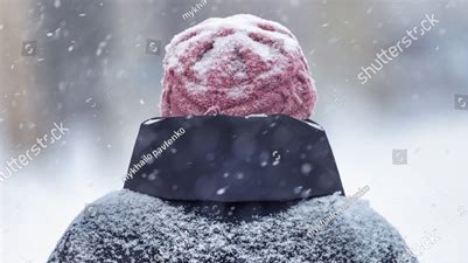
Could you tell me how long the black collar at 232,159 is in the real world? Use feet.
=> 0.9 feet.
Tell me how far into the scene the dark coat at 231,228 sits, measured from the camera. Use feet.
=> 4.7 feet or so.
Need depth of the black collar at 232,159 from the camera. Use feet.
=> Depth: 4.8 feet.
